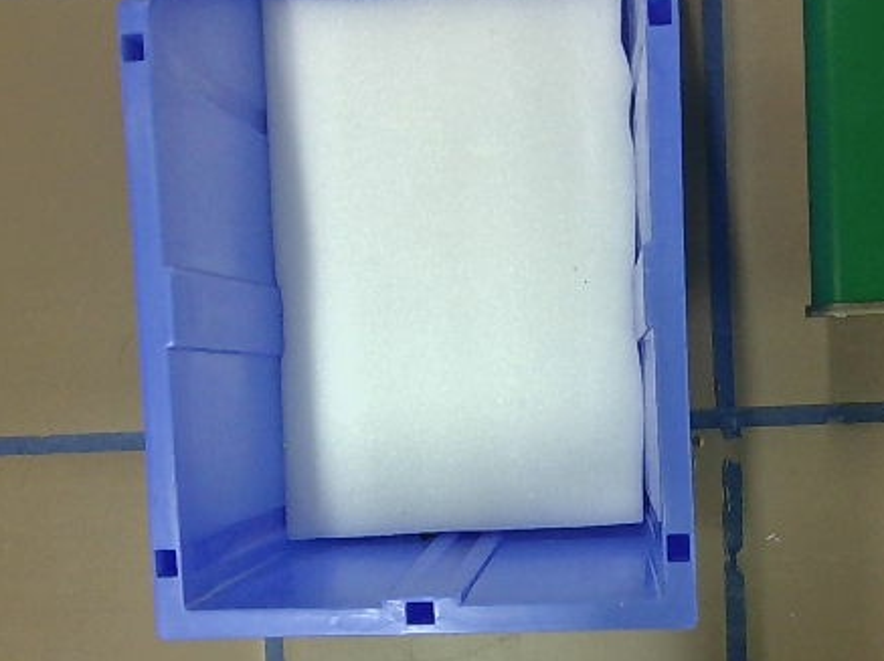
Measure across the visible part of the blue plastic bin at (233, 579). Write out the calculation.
Real size ≈ 20.0 cm
Opposite edges: (137, 291), (681, 275)
Size in pixels = √((681 - 137)² + (291 - 275)²) = 544 px
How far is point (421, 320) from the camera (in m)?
0.444
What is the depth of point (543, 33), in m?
0.434
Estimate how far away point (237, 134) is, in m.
0.415
